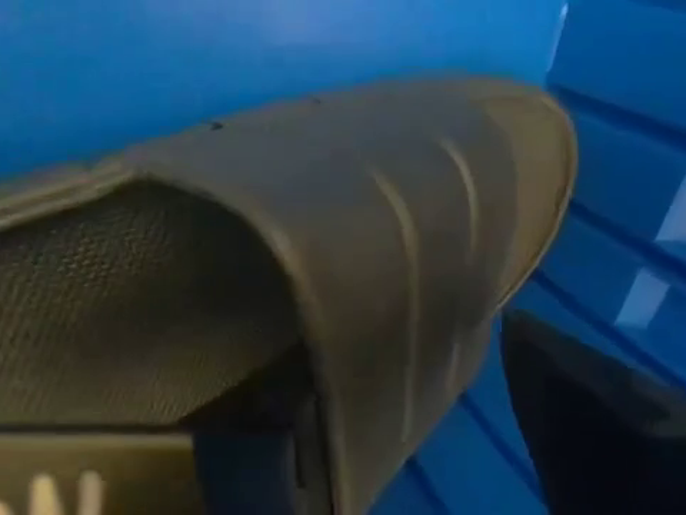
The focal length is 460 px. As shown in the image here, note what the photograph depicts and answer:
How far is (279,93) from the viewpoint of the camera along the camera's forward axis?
11.2 centimetres

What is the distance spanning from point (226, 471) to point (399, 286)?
5.2 cm

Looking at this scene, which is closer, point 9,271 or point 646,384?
point 646,384

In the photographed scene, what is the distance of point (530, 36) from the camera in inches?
5.20

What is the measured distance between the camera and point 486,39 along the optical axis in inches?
5.01

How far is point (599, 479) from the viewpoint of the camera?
0.064 m

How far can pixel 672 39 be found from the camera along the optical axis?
0.346ft

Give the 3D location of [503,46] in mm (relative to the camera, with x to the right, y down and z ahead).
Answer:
(47, -61, 130)

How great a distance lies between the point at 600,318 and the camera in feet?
0.444

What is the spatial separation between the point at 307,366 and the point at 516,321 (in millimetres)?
44

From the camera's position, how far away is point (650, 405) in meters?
0.059

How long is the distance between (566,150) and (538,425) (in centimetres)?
8.1

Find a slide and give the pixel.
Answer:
(346, 258)

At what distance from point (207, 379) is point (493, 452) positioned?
0.095 m

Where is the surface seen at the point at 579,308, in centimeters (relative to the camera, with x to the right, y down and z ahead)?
(7.5, 1.6, 14.2)

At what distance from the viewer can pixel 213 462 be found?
4.7 centimetres

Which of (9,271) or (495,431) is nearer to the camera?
(9,271)
